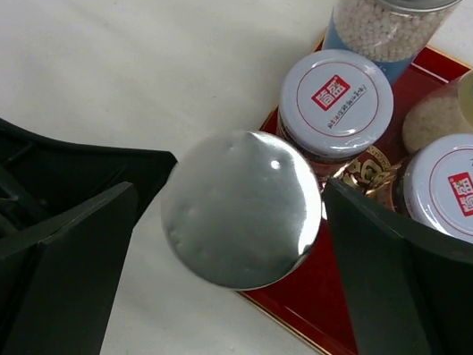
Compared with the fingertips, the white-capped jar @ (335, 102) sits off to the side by 5.6 centimetres right.
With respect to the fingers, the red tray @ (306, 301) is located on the right.
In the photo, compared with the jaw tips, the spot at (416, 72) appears higher.
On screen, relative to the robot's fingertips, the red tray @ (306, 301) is lower.
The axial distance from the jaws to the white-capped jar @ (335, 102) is 5.8 centimetres.
